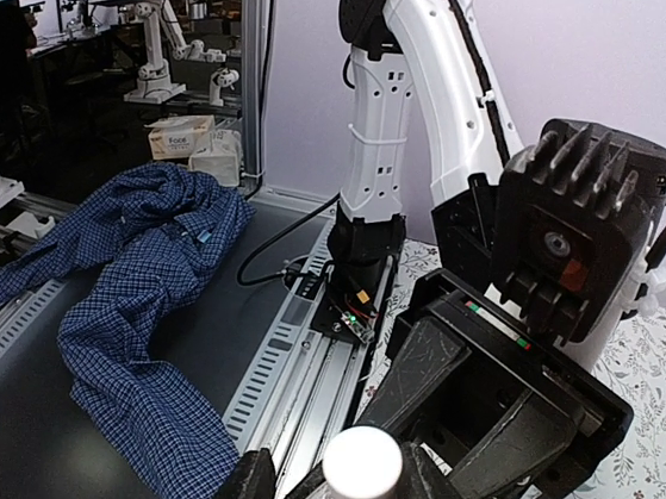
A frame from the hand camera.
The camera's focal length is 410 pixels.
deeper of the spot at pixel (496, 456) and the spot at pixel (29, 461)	The spot at pixel (29, 461).
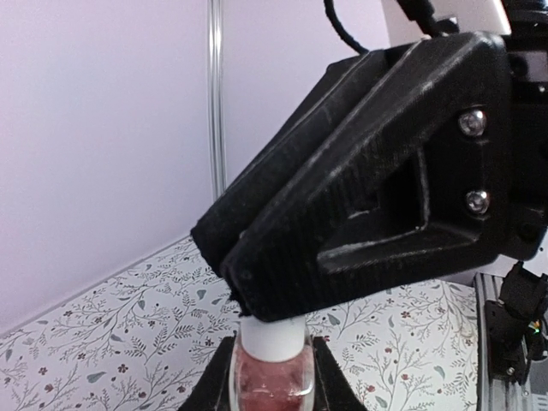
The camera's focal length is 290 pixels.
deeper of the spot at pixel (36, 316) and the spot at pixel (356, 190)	The spot at pixel (36, 316).
